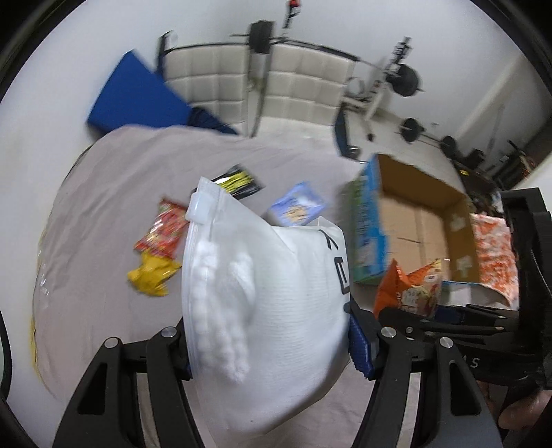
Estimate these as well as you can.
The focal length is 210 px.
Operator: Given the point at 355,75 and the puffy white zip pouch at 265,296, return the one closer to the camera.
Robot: puffy white zip pouch at 265,296
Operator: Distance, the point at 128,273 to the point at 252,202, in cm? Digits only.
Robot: 26.6
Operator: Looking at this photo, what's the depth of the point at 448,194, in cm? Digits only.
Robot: 42.7
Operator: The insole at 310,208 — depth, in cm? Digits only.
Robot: not in frame
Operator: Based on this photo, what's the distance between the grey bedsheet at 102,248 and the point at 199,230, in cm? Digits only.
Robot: 37.6
